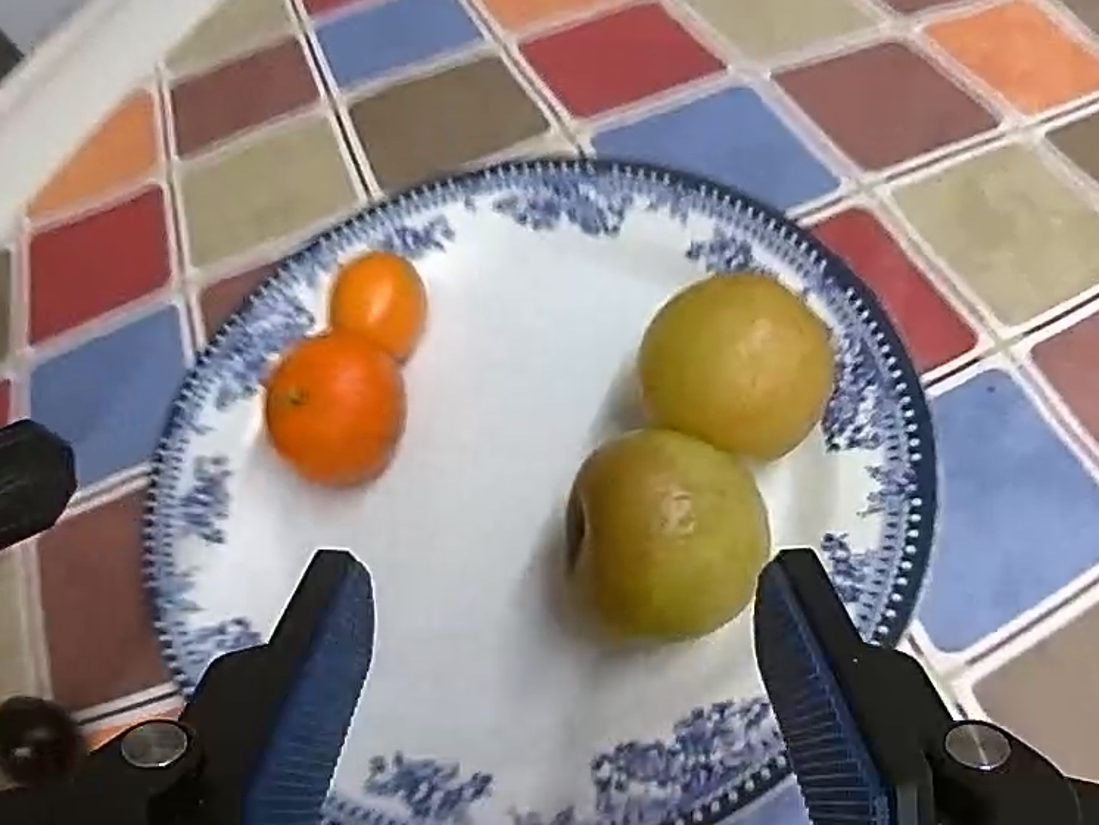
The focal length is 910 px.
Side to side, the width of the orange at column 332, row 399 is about 4cm.
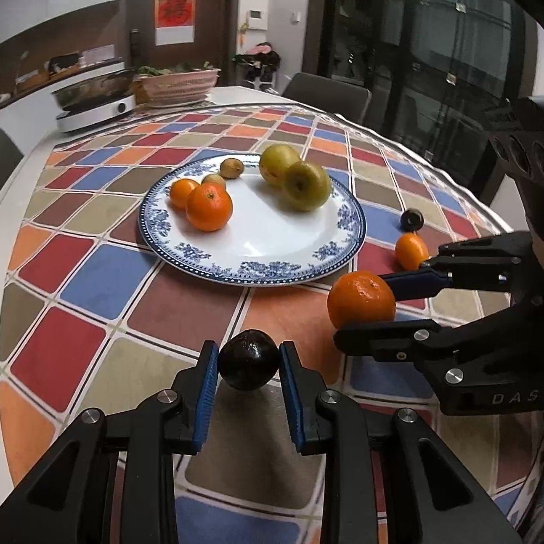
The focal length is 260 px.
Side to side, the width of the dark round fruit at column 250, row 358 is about 3cm.
